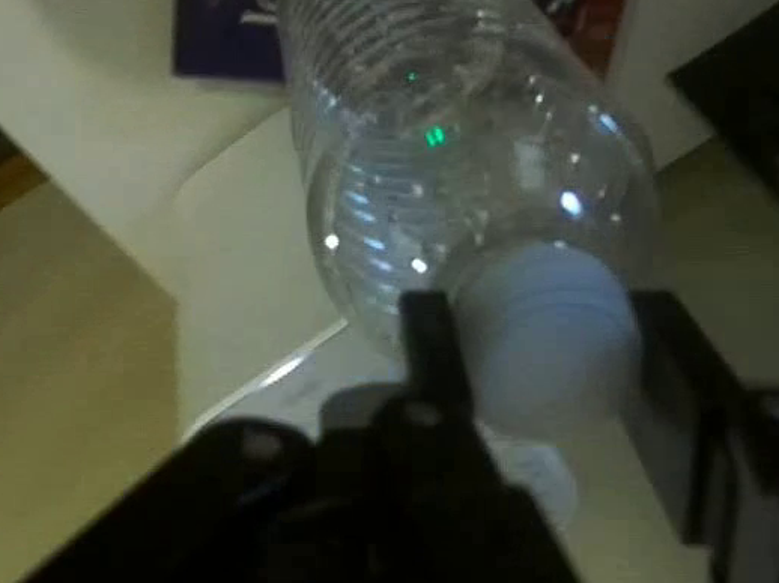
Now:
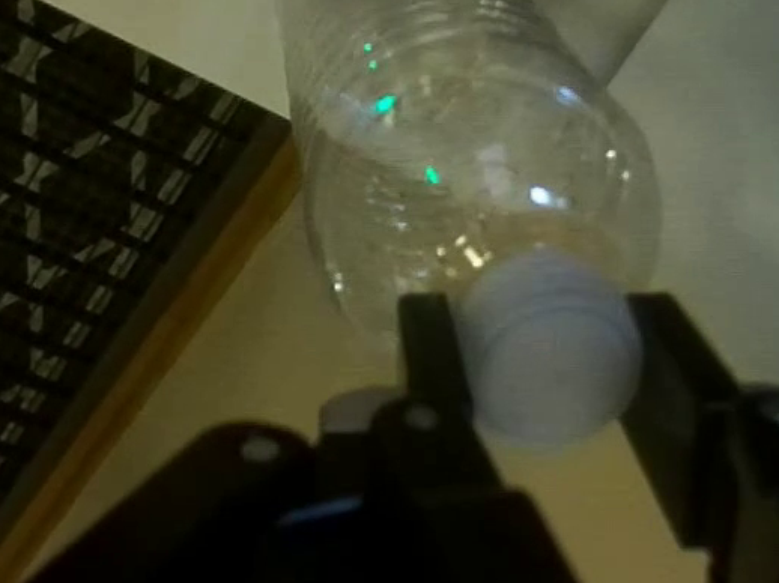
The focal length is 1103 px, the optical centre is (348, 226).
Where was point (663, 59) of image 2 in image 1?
[234, 160]
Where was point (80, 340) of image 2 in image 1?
out of view
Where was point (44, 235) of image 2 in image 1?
out of view
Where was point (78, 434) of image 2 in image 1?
out of view
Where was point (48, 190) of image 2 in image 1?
out of view
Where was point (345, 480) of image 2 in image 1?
on the gripper
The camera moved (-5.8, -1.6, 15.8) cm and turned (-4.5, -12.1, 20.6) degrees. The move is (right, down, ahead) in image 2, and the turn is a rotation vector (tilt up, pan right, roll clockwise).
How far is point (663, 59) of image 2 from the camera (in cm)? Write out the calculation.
In image 1: (234, 160)
Lens distortion: small
Without the rotation = (234, 160) rotated by (4.5, 12.1, -20.6) degrees = (431, 77)
Parallax in x = 431 - 663 = -232 px
Pixels from centre = 431 - 348 = 83 px
Depth = (focal length * move right - pixels from centre * move ahead) / parallax = (1103 * (-5.8) - 83 * 15.8) / (-232) = (-6397.4 - 1311.4) / (-232) = -7708.8 / (-232) = 33.2 cm
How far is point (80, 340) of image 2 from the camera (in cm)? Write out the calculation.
In image 1: out of view, so can't triangulate
Estimated depth: about 126.5 cm
